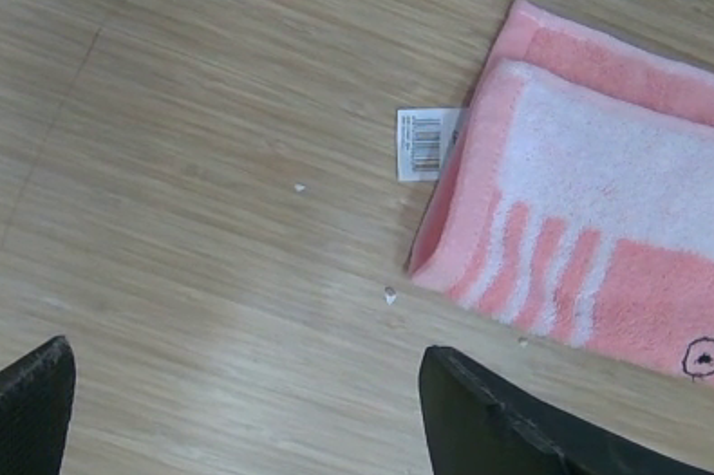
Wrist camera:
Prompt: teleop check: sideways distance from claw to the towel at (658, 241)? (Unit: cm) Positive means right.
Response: +17.3

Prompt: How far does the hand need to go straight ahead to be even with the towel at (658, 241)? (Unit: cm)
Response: 12.3

